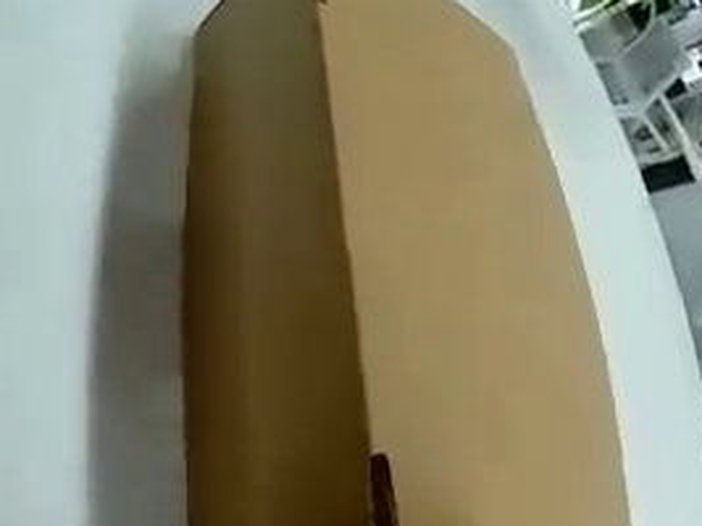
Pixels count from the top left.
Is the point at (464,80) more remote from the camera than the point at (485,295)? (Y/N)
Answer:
Y
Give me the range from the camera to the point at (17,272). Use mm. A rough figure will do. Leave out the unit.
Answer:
161
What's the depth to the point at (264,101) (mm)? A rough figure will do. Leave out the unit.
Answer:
184
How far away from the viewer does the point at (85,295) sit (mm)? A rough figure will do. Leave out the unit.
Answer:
177
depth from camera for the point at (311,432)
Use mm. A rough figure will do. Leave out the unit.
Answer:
129
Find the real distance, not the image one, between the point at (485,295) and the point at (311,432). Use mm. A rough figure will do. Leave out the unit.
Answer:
70
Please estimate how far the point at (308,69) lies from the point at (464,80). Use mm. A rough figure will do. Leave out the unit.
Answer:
84
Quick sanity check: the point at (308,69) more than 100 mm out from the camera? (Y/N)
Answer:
Y
